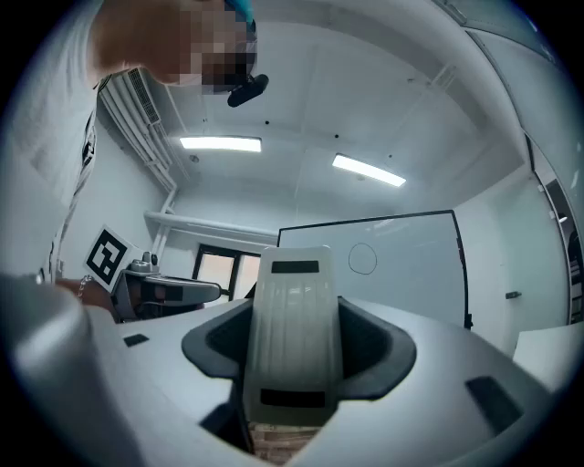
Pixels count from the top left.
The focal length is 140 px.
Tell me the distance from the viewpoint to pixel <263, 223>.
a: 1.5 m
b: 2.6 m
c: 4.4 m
b
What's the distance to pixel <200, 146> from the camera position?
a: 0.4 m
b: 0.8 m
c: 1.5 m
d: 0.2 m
c
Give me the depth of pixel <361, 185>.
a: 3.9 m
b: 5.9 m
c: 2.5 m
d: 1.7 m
c
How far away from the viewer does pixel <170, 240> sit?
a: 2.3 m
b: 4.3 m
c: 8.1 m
a
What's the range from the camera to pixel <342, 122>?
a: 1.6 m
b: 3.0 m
a
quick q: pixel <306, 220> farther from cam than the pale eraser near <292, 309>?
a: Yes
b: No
a
